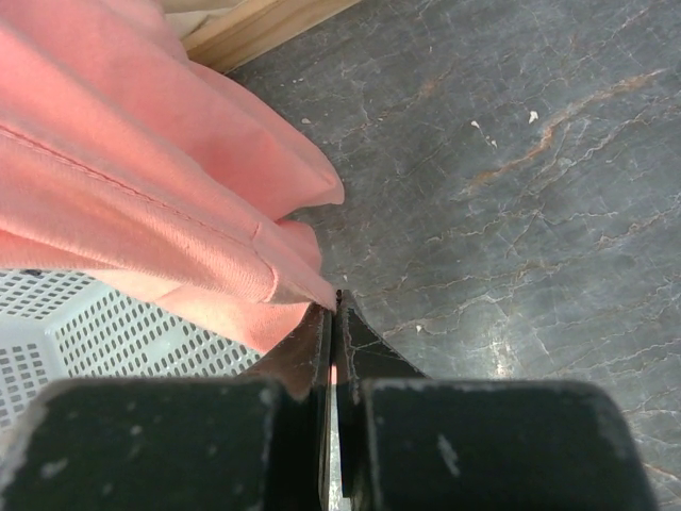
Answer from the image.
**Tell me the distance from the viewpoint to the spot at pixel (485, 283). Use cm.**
34.9 centimetres

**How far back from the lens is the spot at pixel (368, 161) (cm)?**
39.0 centimetres

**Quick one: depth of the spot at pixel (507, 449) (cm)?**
3.1 centimetres

